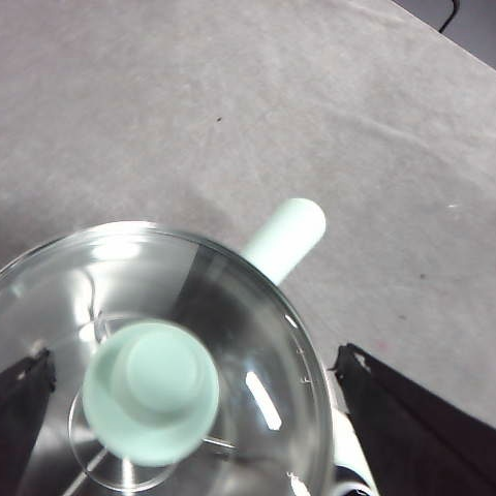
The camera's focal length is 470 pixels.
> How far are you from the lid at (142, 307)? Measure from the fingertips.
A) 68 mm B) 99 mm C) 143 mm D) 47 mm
B
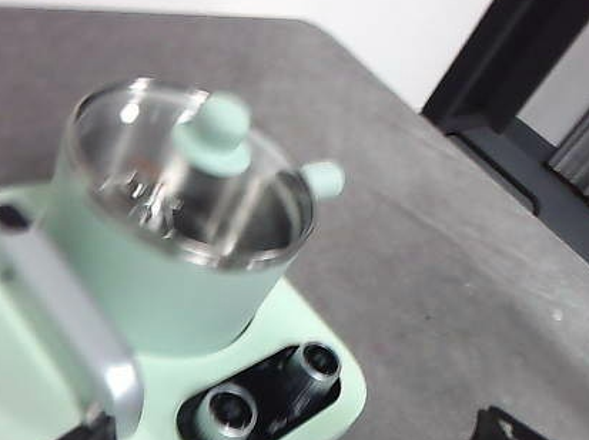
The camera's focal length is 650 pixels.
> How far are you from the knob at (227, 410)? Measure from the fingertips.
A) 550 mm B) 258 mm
B
